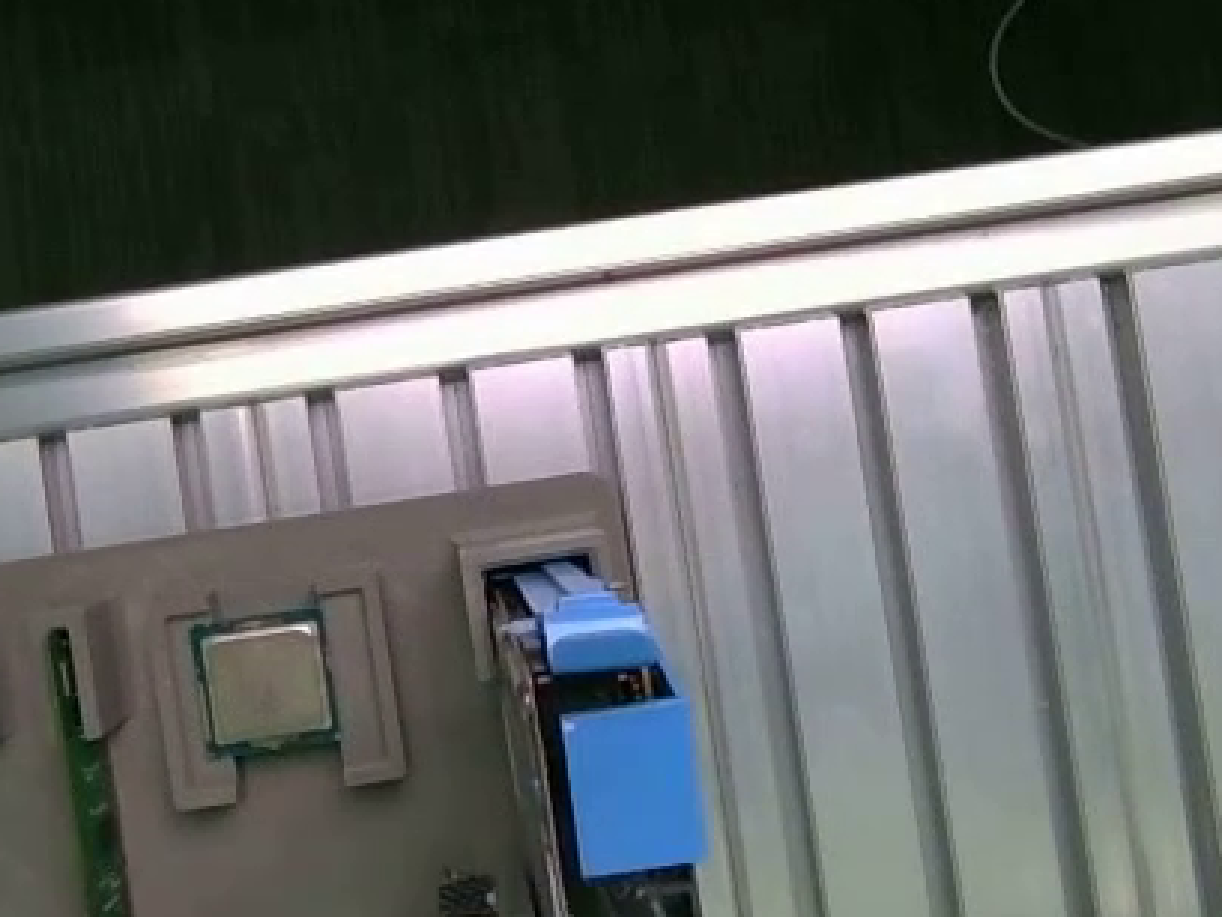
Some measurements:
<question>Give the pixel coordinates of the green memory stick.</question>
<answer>x=97, y=825</answer>
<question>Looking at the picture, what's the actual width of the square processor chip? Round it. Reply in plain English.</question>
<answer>Maybe 4 centimetres.</answer>
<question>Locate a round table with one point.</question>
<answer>I can't find the round table in this picture.</answer>
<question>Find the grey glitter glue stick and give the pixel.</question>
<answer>I can't answer that: there isn't a grey glitter glue stick in the photo.</answer>
